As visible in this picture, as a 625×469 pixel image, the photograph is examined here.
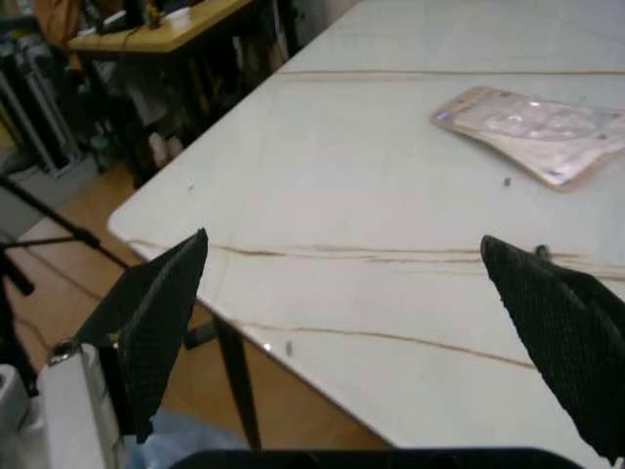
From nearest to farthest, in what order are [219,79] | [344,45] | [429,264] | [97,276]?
[429,264] < [344,45] < [97,276] < [219,79]

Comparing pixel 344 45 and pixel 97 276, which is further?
pixel 97 276

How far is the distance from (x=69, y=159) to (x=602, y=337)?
3.12 m

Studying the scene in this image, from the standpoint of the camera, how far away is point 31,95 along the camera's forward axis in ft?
7.36

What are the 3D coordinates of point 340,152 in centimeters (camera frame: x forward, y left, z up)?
(42.8, -4.1, 8.2)

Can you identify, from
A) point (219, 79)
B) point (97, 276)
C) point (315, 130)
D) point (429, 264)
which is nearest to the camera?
point (429, 264)

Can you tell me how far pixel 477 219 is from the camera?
12.02 inches

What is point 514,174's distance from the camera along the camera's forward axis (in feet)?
1.09

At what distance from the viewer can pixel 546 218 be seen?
0.29 meters

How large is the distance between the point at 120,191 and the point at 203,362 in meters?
1.42

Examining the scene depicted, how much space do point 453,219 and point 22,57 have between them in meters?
2.95

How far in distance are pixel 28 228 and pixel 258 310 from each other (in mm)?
2581

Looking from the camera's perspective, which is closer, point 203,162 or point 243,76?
point 203,162

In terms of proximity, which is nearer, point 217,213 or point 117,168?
point 217,213

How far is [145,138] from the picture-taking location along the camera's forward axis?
6.591 ft

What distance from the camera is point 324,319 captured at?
27.5cm

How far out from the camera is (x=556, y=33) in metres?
0.50

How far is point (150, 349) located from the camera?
79 mm

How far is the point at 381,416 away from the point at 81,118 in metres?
2.37

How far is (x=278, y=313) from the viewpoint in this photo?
0.946 feet

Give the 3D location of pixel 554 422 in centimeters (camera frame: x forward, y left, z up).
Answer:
(19.2, -15.0, -8.7)

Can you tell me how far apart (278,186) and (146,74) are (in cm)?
180.4

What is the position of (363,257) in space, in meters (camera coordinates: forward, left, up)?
(0.308, -0.052, -0.017)
